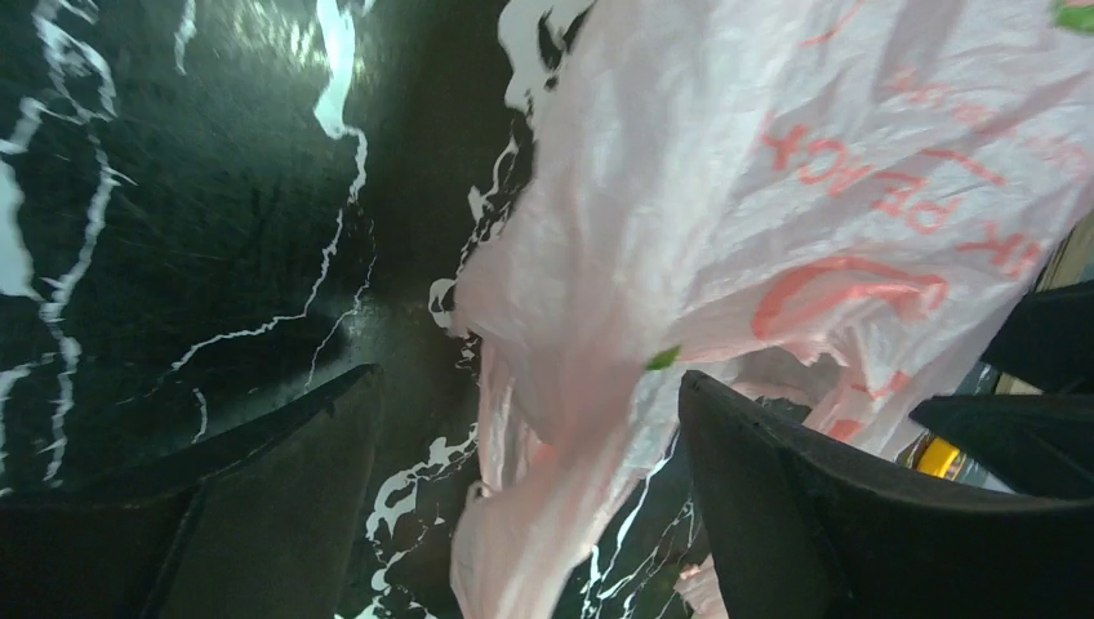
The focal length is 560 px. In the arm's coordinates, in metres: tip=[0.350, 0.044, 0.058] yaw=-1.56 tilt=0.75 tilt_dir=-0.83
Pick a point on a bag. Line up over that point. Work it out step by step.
Bag: at (806, 194)
Where the gripper would land: (528, 380)
Error right in the image ≈ 0.097 m
Error up in the image ≈ 0.042 m
Image right, in the arm's axes = (cos(yaw), sin(yaw)) = (cos(-1.56), sin(-1.56)) = (0.011, -1.000)
Image up, in the arm's axes = (-sin(yaw), cos(yaw)) = (1.000, 0.011)
Move = error right · image right + error up · image up = 0.097 · (0.011, -1.000) + 0.042 · (1.000, 0.011) = (0.043, -0.097) m
New position = tip + move = (0.350, 0.044) + (0.043, -0.097) = (0.393, -0.053) m
Length of the move = √(0.043² + (-0.097)²) = 0.106 m
Already lined up (within 0.02 m)? 0.106 ≥ 0.02, so no
